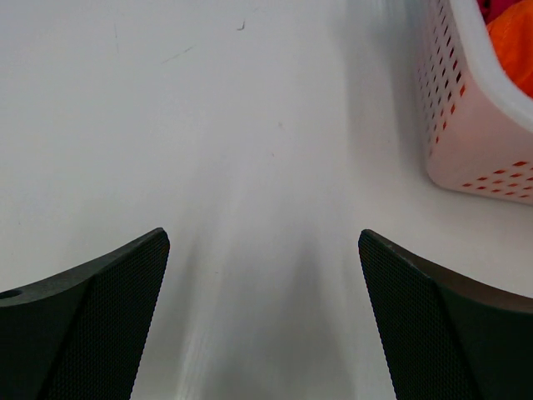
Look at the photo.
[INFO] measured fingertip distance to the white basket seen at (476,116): 0.118 metres
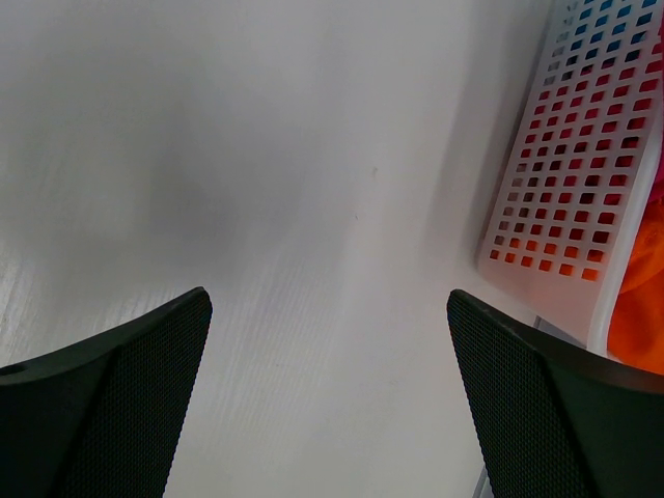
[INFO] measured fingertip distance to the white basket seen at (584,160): 0.183 metres
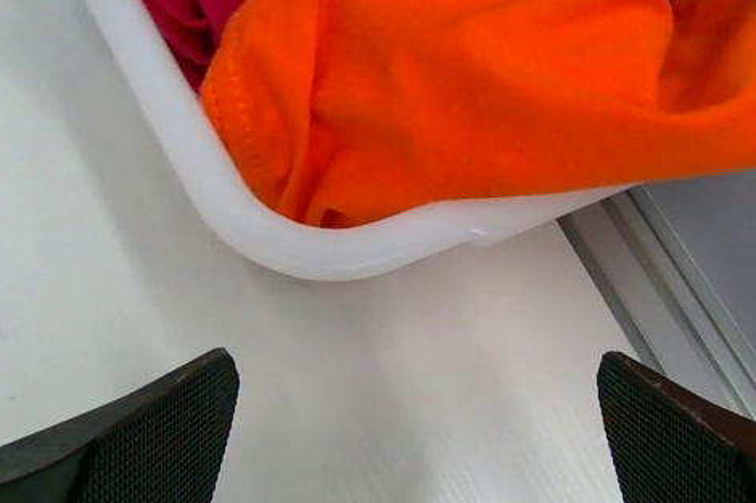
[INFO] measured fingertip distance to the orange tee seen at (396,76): 0.076 metres
